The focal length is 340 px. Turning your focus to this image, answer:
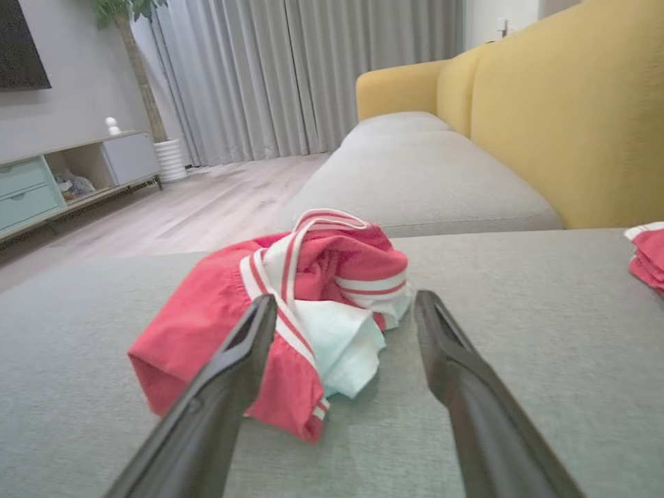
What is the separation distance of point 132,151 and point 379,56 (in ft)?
7.820

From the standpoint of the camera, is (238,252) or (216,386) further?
(238,252)

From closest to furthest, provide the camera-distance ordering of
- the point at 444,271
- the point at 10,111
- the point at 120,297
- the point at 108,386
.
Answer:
the point at 108,386 → the point at 444,271 → the point at 120,297 → the point at 10,111

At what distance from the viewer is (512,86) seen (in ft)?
3.102

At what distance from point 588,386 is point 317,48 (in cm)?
385.5

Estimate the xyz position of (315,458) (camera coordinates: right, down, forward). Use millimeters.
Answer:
(-10, 117, 182)

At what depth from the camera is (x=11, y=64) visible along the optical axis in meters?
2.157

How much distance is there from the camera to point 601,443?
0.541 ft

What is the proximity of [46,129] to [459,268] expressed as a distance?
3.118 metres

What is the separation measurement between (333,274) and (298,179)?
100.79 inches

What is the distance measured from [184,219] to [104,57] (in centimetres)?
197.8

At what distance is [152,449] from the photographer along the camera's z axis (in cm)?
5.8

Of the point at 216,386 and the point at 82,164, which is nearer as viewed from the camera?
the point at 216,386

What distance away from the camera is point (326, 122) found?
3706mm

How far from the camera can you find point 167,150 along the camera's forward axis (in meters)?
3.256

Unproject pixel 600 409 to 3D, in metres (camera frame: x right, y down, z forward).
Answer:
(0.154, 0.092, 0.181)

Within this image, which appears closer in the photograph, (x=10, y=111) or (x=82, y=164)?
(x=10, y=111)

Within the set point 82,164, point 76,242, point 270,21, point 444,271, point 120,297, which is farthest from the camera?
point 270,21

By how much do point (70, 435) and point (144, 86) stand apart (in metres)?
3.603

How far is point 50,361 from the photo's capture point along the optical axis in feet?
0.985

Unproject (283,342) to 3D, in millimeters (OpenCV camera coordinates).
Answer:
(-27, 52, 189)

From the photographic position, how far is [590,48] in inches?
22.05

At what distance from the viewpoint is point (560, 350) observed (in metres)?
0.223
